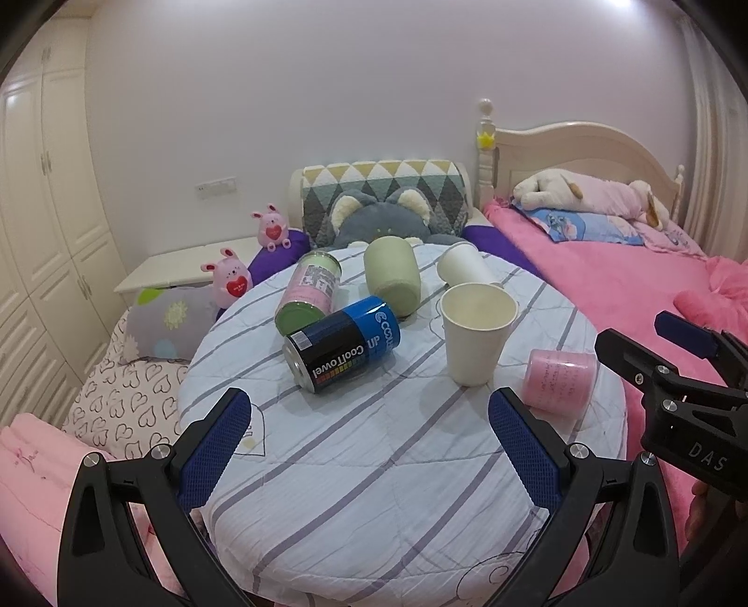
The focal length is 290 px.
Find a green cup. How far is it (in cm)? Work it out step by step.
Position in the image: (393, 276)
Edge pixels: (366, 283), (419, 271)
Span in pixels = √((419 − 366)² + (283 − 271)²) = 54 px
Physical span ≈ 7.0 cm
Depth = focal length × physical span ÷ span in pixels = 290 × 7.0 ÷ 54 = 37.6 cm
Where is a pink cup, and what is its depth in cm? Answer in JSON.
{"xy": [559, 381], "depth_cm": 20.5}
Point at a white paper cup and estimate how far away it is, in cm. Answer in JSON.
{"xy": [476, 336], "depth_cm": 22.5}
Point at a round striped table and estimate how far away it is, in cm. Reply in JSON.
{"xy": [374, 467], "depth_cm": 21.2}
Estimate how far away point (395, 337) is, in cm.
29.7
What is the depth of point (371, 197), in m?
0.992
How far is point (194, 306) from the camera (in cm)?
94.8
